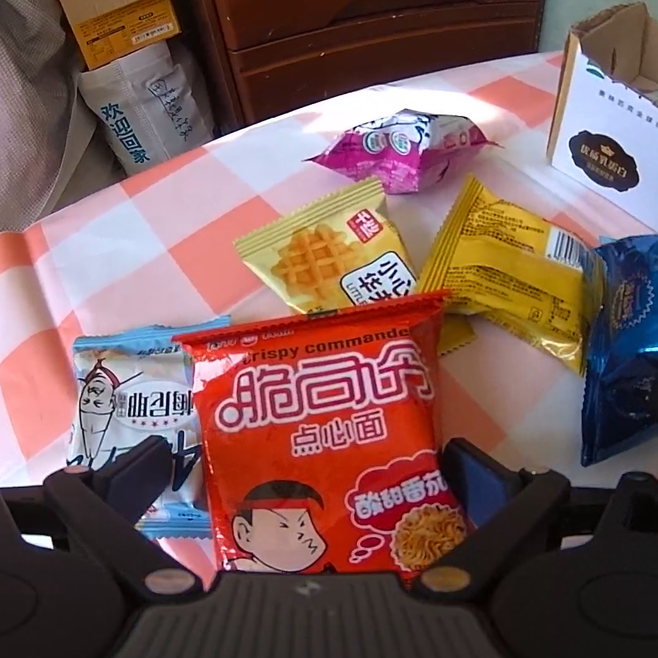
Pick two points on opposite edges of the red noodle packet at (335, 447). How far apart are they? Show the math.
Real size ~ 6.8 cm
Edge pixels: (204, 468), (437, 432)
Size in the image = sqrt((437 - 204)**2 + (468 - 432)**2) = 236 px
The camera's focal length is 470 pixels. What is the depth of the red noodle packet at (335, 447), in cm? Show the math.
Distance = focal length * real size / size in the image = 470 * 6.8 / 236 = 13.5 cm
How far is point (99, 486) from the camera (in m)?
0.10
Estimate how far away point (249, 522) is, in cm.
12.2
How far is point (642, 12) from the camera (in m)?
0.23
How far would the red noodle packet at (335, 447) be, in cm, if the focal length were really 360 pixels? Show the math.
Distance = focal length * real size / size in the image = 360 * 6.8 / 236 = 10.4 cm
